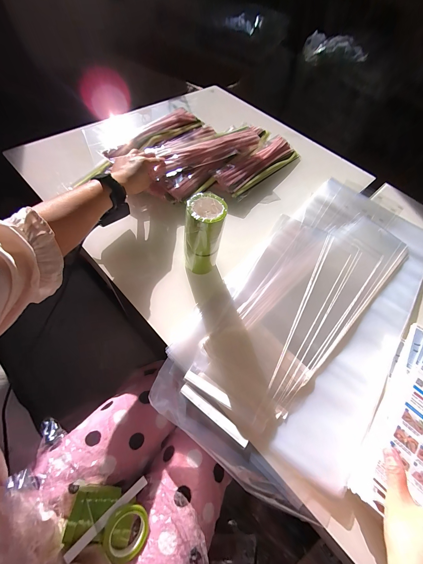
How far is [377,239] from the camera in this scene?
1.856 feet

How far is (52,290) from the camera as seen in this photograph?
13.15 inches

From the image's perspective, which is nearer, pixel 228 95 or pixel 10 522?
pixel 10 522

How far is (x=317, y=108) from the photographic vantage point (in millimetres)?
1403

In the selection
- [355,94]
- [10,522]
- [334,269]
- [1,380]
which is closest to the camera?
[10,522]

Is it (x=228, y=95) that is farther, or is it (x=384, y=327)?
(x=228, y=95)

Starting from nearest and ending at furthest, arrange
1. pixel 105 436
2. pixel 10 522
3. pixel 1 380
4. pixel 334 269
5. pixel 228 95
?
1. pixel 10 522
2. pixel 105 436
3. pixel 334 269
4. pixel 1 380
5. pixel 228 95

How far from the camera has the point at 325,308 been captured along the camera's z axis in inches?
17.32

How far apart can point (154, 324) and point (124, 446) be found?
8.41 inches

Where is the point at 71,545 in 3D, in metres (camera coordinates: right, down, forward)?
(-0.185, 0.348, 0.314)

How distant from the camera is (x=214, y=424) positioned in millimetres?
345

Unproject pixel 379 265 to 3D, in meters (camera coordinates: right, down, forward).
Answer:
(0.372, -0.037, 0.524)

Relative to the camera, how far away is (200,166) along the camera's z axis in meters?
0.58

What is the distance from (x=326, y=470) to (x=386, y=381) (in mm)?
177

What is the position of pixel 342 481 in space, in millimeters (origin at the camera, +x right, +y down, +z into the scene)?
(175, 267, 318)

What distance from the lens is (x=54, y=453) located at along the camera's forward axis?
39.1 cm

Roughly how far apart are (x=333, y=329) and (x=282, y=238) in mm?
224

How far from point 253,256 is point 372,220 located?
1.120ft

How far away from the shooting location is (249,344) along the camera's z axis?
400 mm

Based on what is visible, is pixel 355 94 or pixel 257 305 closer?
pixel 257 305

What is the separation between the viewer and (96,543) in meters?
0.34

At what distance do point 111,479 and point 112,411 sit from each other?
0.10 meters

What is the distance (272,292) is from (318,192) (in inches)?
14.04
